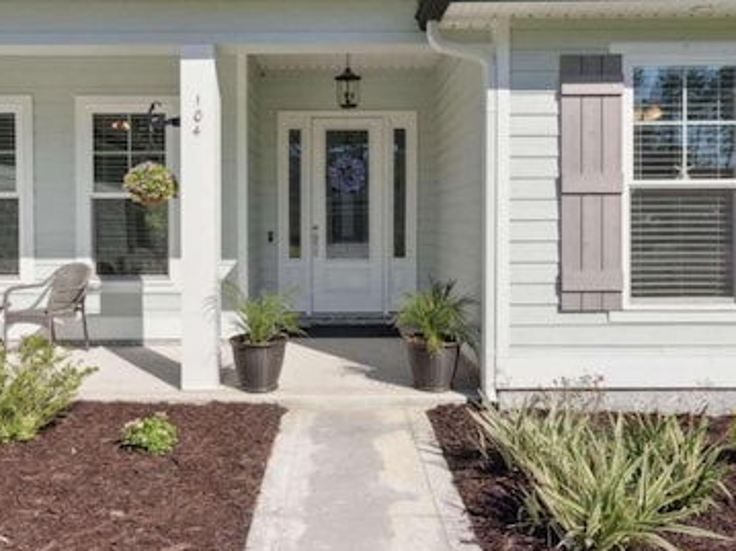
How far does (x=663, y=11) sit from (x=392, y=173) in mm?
3838

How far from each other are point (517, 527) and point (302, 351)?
3.54m

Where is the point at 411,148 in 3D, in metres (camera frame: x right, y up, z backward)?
(0.50, 1.50, -7.94)

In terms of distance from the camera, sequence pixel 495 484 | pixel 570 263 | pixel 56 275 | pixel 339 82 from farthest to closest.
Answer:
pixel 339 82 → pixel 56 275 → pixel 570 263 → pixel 495 484

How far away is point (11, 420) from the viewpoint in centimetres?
421

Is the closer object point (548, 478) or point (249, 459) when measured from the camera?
point (548, 478)

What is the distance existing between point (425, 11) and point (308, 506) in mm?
3373

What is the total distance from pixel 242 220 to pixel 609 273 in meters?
3.55

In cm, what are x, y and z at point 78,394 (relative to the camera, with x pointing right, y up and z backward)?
(-219, -89, -519)

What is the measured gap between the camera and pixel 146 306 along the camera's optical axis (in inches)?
274

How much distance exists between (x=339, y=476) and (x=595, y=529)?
150cm

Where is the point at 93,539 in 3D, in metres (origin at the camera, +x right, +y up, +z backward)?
(-1.25, -1.20, -3.17)

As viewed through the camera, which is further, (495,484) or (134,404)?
(134,404)

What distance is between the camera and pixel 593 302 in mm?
4913

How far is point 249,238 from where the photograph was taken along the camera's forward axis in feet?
23.7

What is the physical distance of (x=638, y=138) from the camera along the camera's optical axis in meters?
4.86

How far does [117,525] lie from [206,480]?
1.99 feet

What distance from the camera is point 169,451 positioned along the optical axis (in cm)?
418

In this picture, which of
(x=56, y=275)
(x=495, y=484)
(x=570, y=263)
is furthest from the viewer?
(x=56, y=275)

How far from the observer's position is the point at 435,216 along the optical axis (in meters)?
7.75

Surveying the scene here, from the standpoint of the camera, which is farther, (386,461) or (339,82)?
(339,82)

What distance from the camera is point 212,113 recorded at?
16.8ft

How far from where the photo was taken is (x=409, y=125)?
791 centimetres
